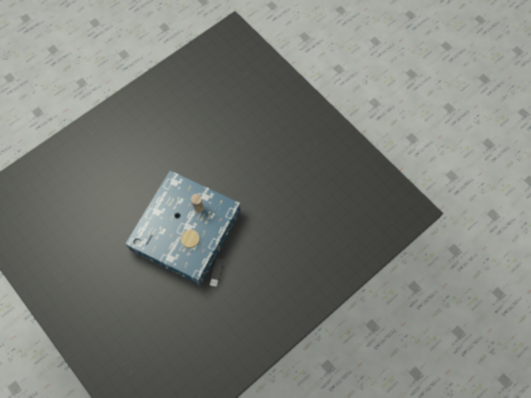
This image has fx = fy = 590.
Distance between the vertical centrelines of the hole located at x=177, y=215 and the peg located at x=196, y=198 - 0.04 metres
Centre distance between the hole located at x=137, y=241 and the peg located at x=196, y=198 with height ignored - 0.13 metres
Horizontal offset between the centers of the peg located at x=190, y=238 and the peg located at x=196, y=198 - 0.06 metres
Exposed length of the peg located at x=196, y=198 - 0.05 metres
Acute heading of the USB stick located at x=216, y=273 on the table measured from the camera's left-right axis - 77 deg
